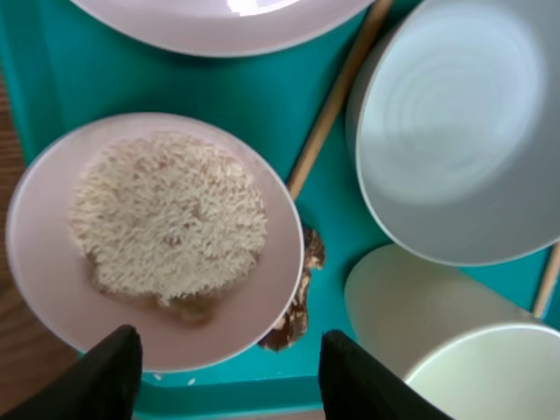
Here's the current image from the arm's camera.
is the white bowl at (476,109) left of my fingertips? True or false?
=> false
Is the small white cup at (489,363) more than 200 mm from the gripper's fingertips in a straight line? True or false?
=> false
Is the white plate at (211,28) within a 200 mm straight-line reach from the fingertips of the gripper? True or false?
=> true
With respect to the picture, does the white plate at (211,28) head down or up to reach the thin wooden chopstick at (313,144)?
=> down
